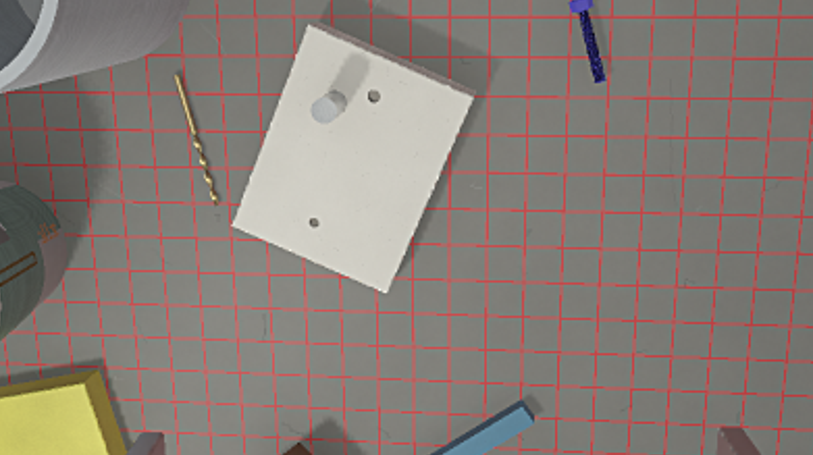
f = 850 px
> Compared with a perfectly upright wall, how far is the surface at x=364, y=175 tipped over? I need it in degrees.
About 90 degrees.
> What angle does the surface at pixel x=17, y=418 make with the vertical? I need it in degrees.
About 90 degrees.
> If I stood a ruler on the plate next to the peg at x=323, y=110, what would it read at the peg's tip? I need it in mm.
About 20 mm.
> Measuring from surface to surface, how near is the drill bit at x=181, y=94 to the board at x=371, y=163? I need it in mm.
About 12 mm.
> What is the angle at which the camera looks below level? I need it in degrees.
About 72 degrees.
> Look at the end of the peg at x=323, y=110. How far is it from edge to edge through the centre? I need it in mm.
About 10 mm.
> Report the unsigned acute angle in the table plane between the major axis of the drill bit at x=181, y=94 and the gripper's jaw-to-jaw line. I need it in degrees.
About 77 degrees.
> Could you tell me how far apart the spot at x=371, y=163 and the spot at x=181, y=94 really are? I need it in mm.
About 86 mm.
